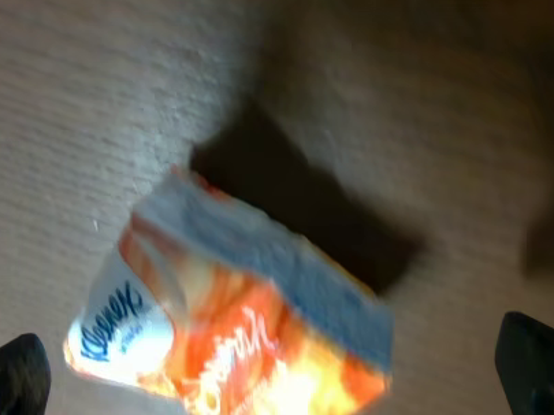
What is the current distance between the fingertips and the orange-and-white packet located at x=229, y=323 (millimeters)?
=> 10mm
